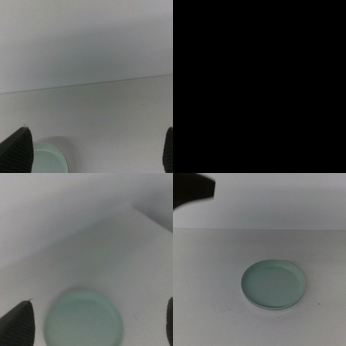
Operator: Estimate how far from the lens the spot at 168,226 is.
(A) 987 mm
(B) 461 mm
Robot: A
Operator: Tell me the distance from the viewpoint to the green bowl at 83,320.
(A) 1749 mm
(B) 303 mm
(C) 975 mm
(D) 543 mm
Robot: D
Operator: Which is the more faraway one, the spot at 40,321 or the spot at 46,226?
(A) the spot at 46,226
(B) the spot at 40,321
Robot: A
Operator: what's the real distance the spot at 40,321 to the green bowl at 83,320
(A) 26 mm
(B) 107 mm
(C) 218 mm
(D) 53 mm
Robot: B
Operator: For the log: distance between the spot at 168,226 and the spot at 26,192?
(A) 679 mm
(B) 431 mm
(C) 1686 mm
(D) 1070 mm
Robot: A
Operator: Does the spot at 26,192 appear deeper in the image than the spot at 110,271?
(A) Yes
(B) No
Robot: B
